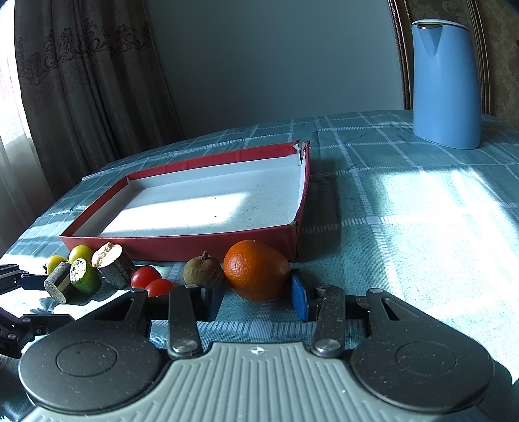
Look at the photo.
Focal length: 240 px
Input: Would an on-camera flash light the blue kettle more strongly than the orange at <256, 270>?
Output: no
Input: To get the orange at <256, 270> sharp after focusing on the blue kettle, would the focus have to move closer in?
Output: yes
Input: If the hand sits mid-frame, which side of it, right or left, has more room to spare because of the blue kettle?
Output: left
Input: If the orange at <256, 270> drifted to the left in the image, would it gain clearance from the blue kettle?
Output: yes
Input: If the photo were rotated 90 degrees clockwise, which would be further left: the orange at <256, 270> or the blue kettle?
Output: the orange
